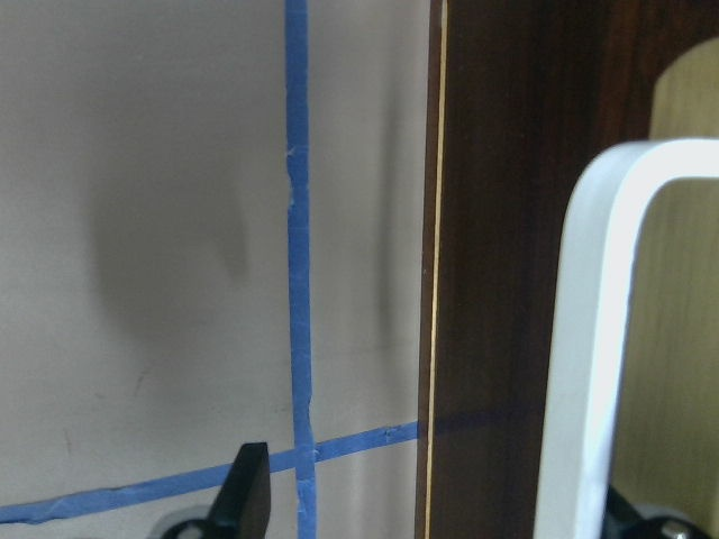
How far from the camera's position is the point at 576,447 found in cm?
12.0

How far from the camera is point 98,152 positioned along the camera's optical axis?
7.91 inches

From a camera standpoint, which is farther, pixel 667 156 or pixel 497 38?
pixel 497 38

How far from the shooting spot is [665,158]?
0.397 feet

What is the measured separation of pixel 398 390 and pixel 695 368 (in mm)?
158

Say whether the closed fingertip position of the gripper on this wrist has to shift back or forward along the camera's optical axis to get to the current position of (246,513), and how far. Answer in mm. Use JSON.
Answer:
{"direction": "back", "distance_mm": 40}

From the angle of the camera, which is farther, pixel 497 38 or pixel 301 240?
pixel 301 240

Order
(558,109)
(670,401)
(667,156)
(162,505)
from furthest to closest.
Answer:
(162,505), (558,109), (670,401), (667,156)

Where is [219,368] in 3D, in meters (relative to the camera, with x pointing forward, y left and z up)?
(0.235, 0.064, -0.044)

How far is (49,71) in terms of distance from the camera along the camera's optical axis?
19.0 cm

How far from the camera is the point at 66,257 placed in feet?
0.667

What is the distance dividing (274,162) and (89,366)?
115mm

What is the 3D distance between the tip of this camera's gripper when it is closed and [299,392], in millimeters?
101

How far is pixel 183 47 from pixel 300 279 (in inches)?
4.23

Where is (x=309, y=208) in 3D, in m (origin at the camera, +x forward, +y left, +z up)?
(0.238, 0.024, 0.029)

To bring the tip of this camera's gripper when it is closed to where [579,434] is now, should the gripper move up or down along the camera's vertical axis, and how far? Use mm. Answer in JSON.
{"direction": "up", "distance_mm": 20}

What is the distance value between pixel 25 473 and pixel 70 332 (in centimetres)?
6.1

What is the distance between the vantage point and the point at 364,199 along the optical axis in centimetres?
24.8

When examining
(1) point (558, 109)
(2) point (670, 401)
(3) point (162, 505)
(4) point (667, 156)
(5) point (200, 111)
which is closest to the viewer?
(4) point (667, 156)

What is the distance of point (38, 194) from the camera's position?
0.642 feet

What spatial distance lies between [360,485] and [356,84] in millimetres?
202

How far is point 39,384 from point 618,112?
240 millimetres

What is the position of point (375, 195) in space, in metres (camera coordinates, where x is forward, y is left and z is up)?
(0.250, -0.006, 0.036)

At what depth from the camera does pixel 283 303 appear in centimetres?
24.1

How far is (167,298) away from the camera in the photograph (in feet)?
0.724

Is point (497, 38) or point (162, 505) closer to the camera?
point (497, 38)

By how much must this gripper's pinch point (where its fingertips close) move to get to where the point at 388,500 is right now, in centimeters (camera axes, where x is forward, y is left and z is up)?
(12.4, -0.2, -6.7)
